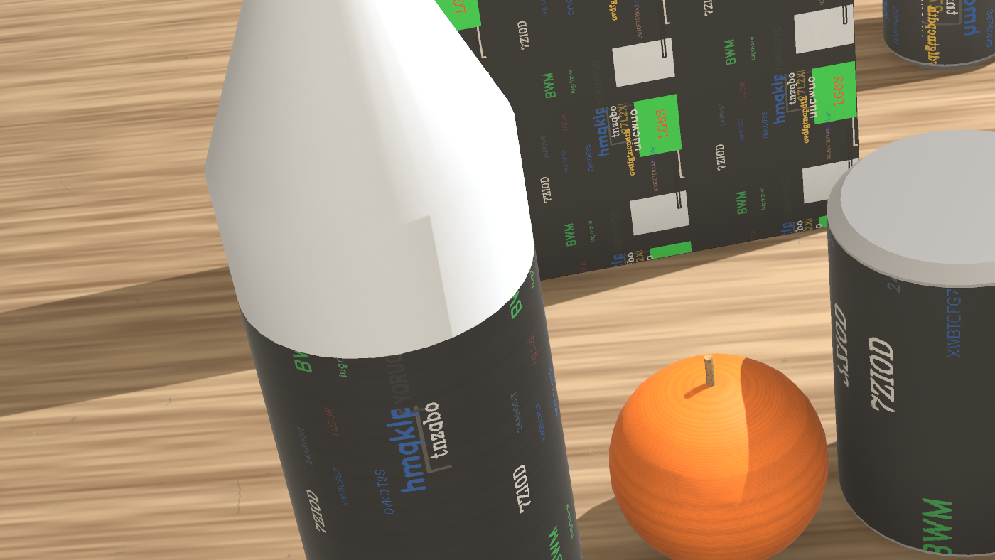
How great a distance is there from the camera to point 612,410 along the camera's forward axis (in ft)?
2.232

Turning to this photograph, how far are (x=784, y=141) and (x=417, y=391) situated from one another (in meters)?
0.278

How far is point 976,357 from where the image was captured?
0.553m

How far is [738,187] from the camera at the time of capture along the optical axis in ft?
2.398

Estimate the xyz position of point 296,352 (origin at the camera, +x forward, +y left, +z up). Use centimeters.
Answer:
(48.3, 4.8, -1.7)

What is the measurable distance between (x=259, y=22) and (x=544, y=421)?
133 millimetres

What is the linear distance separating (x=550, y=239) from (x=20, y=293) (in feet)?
0.696

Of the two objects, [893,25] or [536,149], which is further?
[893,25]

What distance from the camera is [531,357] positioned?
504 mm

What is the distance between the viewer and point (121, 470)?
690mm

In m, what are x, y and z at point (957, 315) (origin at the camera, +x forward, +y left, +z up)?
(0.545, -0.125, -0.010)

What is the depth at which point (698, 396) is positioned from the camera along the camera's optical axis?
0.587 meters

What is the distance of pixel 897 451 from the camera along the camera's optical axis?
0.584 m

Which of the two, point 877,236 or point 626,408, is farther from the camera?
point 626,408

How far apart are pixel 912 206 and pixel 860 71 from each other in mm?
277

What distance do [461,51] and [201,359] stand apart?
295 mm

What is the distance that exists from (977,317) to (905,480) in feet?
0.218

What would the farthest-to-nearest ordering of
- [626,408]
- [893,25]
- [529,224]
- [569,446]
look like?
1. [893,25]
2. [569,446]
3. [626,408]
4. [529,224]

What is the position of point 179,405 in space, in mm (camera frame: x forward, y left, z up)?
(714, 113, -45)

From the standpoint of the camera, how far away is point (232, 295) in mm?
764

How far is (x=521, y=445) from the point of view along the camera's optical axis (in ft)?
1.675

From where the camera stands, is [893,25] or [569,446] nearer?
[569,446]

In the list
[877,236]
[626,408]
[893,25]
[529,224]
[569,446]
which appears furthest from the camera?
[893,25]
